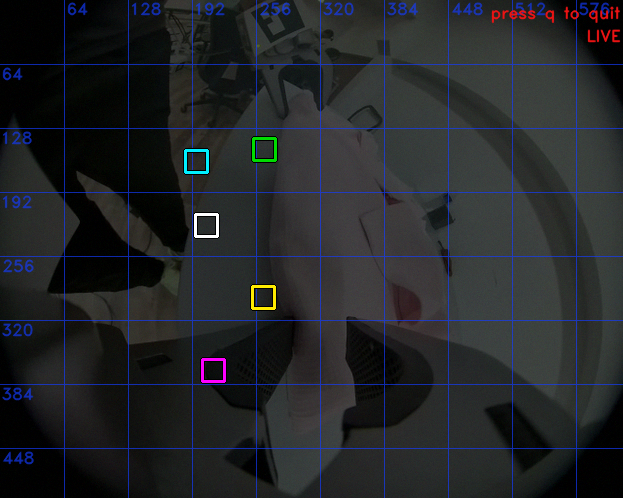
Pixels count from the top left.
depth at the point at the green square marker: 0.155 m.
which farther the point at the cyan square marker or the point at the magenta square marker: The point at the cyan square marker.
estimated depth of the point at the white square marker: 0.096 m.
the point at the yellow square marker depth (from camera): 0.103 m.
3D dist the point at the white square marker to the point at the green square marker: 0.121 m.
